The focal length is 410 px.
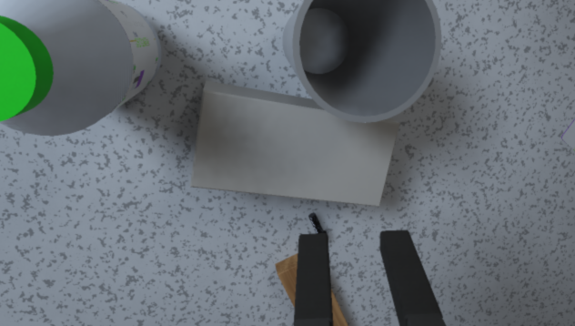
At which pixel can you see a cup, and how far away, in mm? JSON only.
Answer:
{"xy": [365, 41], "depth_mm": 250}

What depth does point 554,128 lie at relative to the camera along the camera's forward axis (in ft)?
1.061

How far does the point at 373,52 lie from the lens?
0.788 ft

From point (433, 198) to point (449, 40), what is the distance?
123 mm

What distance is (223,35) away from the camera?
10.44 inches

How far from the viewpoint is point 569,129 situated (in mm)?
325

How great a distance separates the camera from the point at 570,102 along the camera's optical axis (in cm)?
31.9

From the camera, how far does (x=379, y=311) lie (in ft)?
1.145

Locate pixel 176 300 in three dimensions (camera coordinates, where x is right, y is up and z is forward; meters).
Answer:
(-0.080, -0.100, 0.316)

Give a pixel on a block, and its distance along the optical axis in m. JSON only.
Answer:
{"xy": [288, 147], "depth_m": 0.242}

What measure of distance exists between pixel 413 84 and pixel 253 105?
0.089 metres

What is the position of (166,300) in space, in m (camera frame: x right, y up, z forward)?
(-0.088, -0.100, 0.314)

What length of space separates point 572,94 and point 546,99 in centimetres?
2.5

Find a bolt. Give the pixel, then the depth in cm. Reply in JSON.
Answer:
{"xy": [316, 223], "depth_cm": 30.7}

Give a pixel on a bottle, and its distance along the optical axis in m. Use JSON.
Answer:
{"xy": [41, 57], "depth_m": 0.125}

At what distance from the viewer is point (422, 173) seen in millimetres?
317

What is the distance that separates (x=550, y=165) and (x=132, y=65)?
33.1cm

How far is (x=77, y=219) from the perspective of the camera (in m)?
0.287
